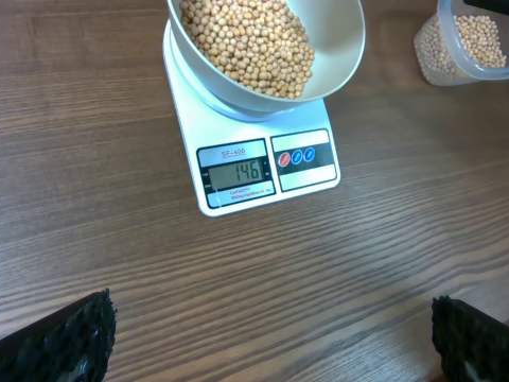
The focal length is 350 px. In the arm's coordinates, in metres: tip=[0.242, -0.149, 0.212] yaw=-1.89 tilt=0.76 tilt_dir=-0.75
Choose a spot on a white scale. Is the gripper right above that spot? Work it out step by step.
White scale: pixel (261, 155)
Spot straight below the gripper: (185, 281)
Gap right in the image ≈ 0.060 m
Gap up in the image ≈ 0.116 m
Image right, in the arm's axes = (cos(yaw), sin(yaw)) = (cos(-1.89), sin(-1.89)) = (-0.314, -0.949)
Image up, in the arm's axes = (-sin(yaw), cos(yaw)) = (0.949, -0.314)
Move = gap right × image right + gap up × image up = 0.060 × (-0.314, -0.949) + 0.116 × (0.949, -0.314) = (0.091, -0.093) m
New position = tip + move = (0.242, -0.149) + (0.091, -0.093) = (0.333, -0.242) m
Length of the move = √(0.091² + (-0.093)²) = 0.130 m
Lined up (within 0.02 m)? 0.130 ≥ 0.02, so no
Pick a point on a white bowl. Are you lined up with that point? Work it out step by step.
White bowl: pixel (331, 17)
Spot straight below the gripper: (185, 281)
Gap right in the image ≈ 0.107 m
Gap up in the image ≈ 0.241 m
Image right, in the arm's axes = (cos(yaw), sin(yaw)) = (cos(-1.89), sin(-1.89)) = (-0.314, -0.949)
Image up, in the arm's axes = (-sin(yaw), cos(yaw)) = (0.949, -0.314)
Move = gap right × image right + gap up × image up = 0.107 × (-0.314, -0.949) + 0.241 × (0.949, -0.314) = (0.195, -0.177) m
New position = tip + move = (0.242, -0.149) + (0.195, -0.177) = (0.437, -0.326) m
Length of the move = √(0.195² + (-0.177)²) = 0.263 m
Lined up (within 0.02 m)? 0.263 ≥ 0.02, so no
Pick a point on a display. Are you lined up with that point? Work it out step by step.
Display: pixel (242, 173)
Spot straight below the gripper: (185, 281)
Gap right in the image ≈ 0.042 m
Gap up in the image ≈ 0.096 m
Image right, in the arm's axes = (cos(yaw), sin(yaw)) = (cos(-1.89), sin(-1.89)) = (-0.314, -0.949)
Image up, in the arm's axes = (-sin(yaw), cos(yaw)) = (0.949, -0.314)
Move = gap right × image right + gap up × image up = 0.042 × (-0.314, -0.949) + 0.096 × (0.949, -0.314) = (0.078, -0.070) m
New position = tip + move = (0.242, -0.149) + (0.078, -0.070) = (0.320, -0.219) m
Length of the move = √(0.078² + (-0.070)²) = 0.105 m
Lined up (within 0.02 m)? 0.105 ≥ 0.02, so no
